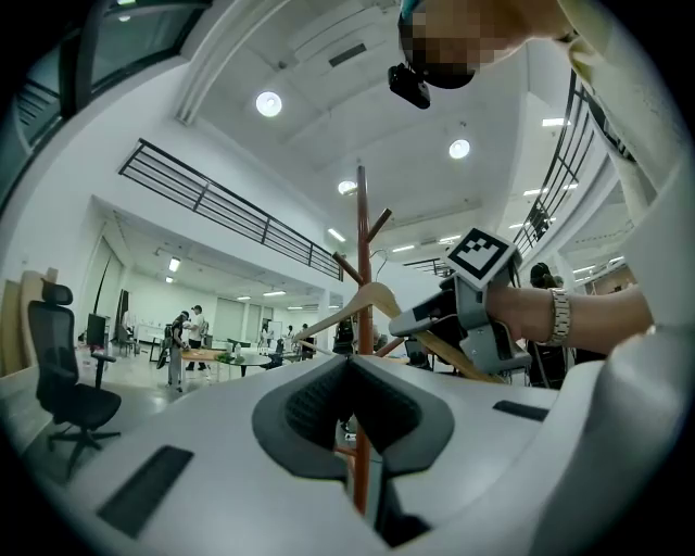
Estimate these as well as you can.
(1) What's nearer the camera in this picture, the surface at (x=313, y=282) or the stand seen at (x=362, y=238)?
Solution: The stand seen at (x=362, y=238)
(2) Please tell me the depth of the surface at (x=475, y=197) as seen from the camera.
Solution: Approx. 5.26 meters
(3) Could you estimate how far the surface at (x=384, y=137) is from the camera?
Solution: Approx. 3.82 meters
